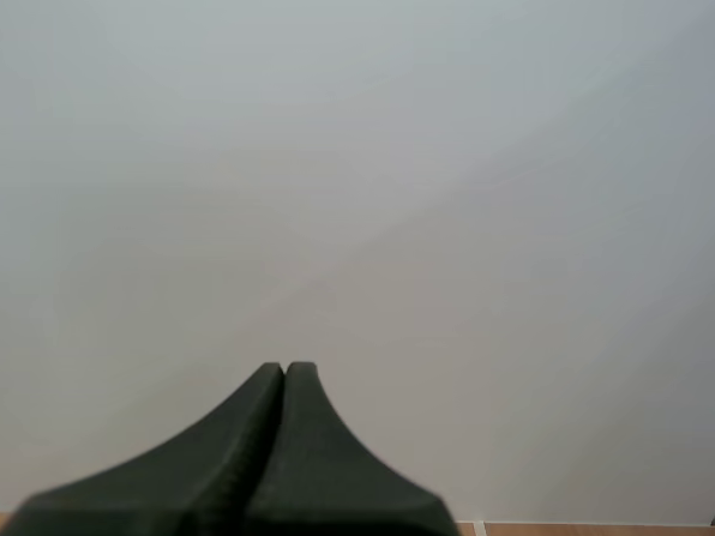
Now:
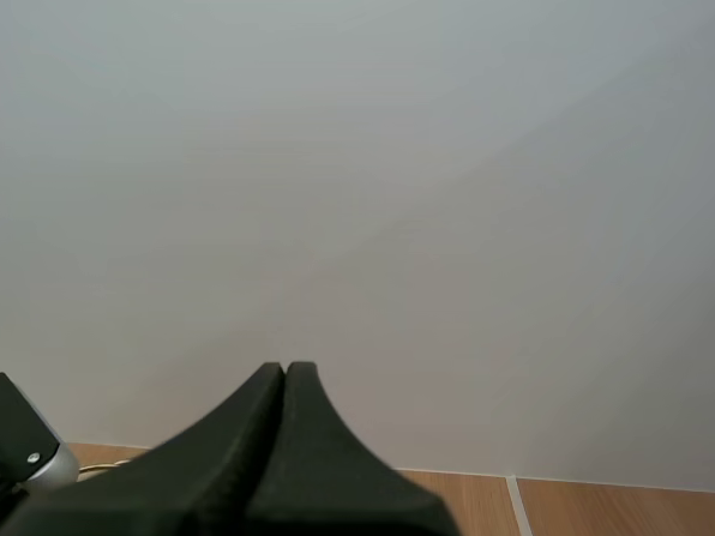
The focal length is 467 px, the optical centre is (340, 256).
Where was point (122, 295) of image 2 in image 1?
[33, 339]
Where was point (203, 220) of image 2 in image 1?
[121, 256]
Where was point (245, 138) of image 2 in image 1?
[164, 166]
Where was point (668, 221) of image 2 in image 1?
[630, 256]
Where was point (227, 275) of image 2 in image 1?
[152, 316]
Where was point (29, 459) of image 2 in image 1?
out of view
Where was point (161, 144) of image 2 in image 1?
[66, 172]
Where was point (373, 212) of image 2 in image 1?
[314, 248]
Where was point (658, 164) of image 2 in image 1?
[619, 198]
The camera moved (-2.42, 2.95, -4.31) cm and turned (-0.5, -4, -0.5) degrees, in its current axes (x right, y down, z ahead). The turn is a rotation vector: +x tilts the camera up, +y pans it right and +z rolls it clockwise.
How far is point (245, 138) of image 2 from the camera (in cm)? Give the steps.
Same point in image 1: (164, 166)
Lens distortion: small
Corrected for the turn = (164, 166) rotated by (0.5, 4, 0.5) degrees = (201, 163)
Parallax in x = 201 − 245 = -44 px
Pixels from centre = 201 − 340 = -139 px
Depth = (focal length × move right − pixels from centre × move ahead) ÷ parallax = (467 × (-2.42) − (-139) × (-4.31)) ÷ (-44) = (-1130.14 − 599.09) ÷ (-44) = -1729.23 ÷ (-44) = 39.3 cm
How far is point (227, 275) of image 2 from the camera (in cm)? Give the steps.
Same point in image 1: (152, 316)
Lens distortion: small
Corrected for the turn = (152, 316) rotated by (0.5, 4, 0.5) degrees = (189, 309)
Parallax in x = 189 − 227 = -38 px
Pixels from centre = 189 − 340 = -151 px
Depth = (focal length × move right − pixels from centre × move ahead) ÷ parallax = (467 × (-2.42) − (-151) × (-4.31)) ÷ (-38) = (-1130.14 − 650.81) ÷ (-38) = -1780.95 ÷ (-38) = 46.9 cm
